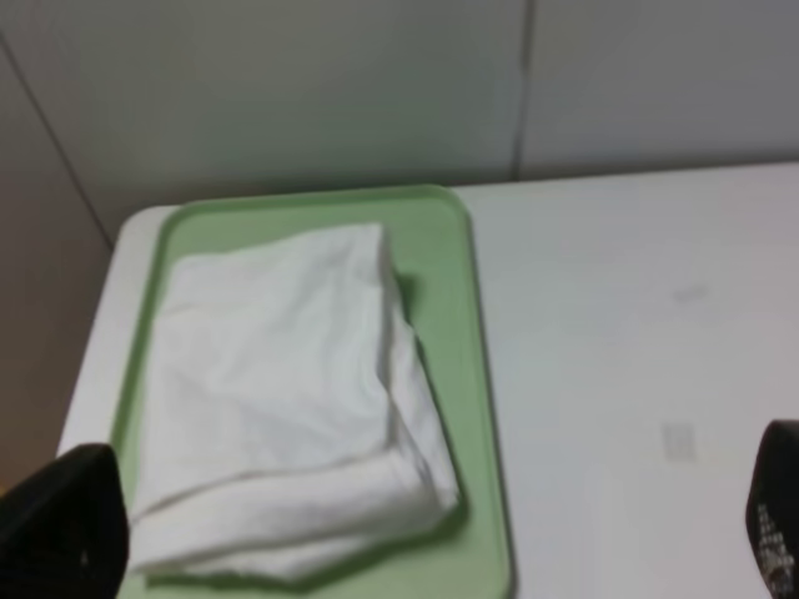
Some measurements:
what sideways move puts the gripper in line with the white fabric at pixel (292,448) (mm)? left 68
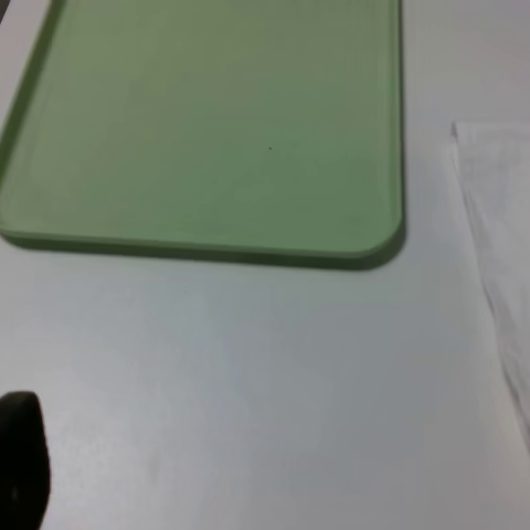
what sideways move puts the gripper in line with the green tray at pixel (213,129) (mm)? left 36
